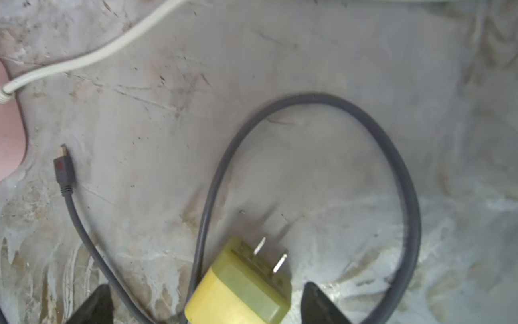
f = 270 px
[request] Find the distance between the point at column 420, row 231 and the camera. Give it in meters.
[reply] 0.150 metres
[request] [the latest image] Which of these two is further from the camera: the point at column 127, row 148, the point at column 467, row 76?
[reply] the point at column 127, row 148
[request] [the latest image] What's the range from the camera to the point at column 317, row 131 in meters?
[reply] 0.153 metres
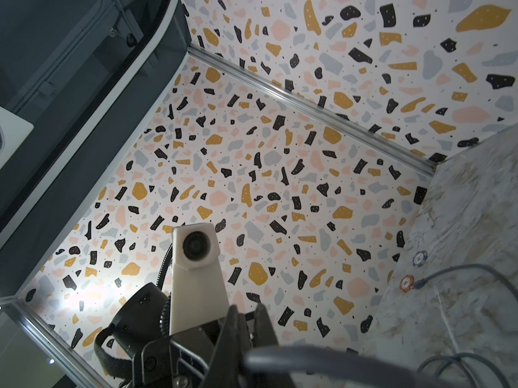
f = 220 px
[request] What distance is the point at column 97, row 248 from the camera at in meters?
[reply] 0.714 metres
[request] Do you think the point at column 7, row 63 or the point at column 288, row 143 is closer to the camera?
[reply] the point at column 288, row 143
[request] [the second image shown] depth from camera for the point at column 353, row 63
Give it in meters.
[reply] 0.574 metres
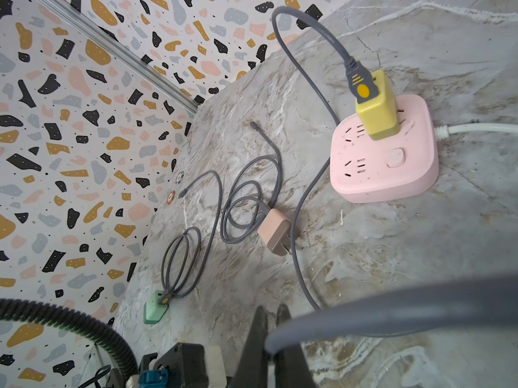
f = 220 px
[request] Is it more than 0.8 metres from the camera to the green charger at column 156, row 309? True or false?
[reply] false
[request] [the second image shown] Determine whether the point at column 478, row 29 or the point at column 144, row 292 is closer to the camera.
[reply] the point at column 144, row 292
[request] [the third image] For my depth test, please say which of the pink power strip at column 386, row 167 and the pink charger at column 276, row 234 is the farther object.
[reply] the pink charger
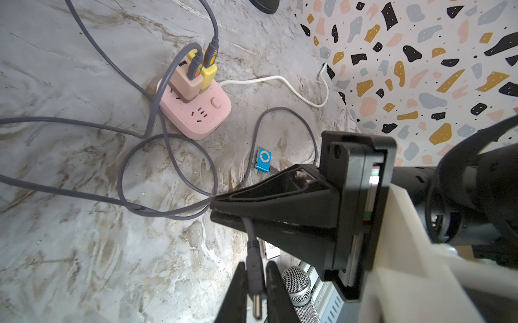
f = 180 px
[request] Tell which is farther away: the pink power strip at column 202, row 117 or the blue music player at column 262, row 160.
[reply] the blue music player
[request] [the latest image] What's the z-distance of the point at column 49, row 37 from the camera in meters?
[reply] 0.234 metres
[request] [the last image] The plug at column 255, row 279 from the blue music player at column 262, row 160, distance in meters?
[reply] 0.274 metres
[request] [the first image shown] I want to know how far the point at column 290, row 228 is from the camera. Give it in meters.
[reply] 0.159 metres
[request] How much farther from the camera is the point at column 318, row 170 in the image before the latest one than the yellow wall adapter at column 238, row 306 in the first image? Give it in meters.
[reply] 0.155 metres
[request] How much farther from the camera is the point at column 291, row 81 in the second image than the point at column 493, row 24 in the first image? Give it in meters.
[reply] 0.592 metres
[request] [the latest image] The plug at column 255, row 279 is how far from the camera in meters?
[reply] 0.083 metres
